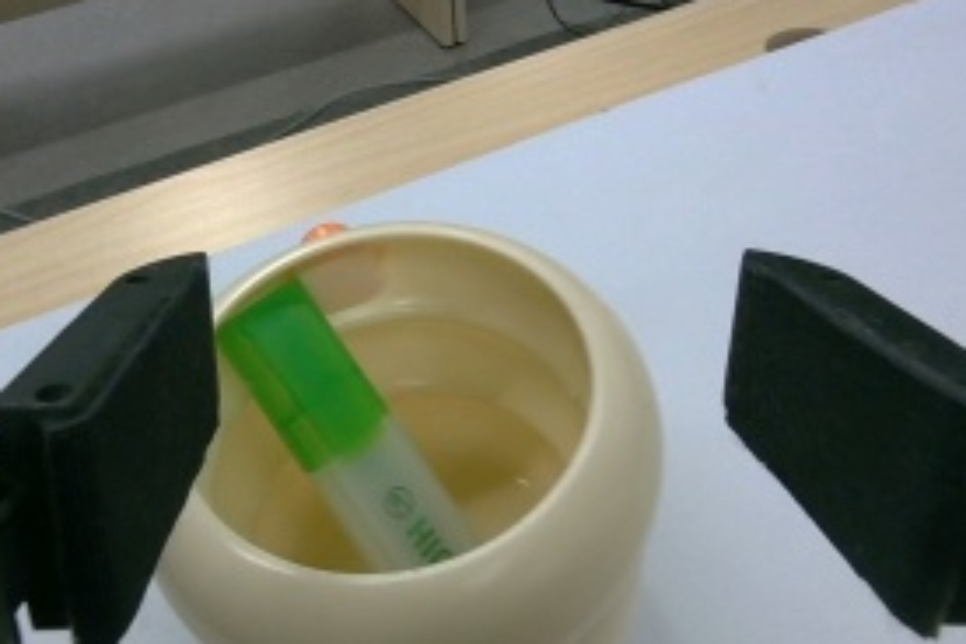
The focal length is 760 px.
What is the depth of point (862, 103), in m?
0.360
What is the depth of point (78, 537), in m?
0.067
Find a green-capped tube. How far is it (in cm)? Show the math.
Pixel: (348, 432)
Endpoints: (303, 464), (386, 406)
Size in pixels = sqrt((386 - 303)**2 + (464 - 406)**2) = 101 px
Physical size ~ 2.2 cm
Distance from the camera = focal length * physical size / size in pixels = 760 * 2.2 / 101 = 16.6 cm
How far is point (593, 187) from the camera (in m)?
0.334
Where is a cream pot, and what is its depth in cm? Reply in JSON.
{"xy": [449, 610], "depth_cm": 11.2}
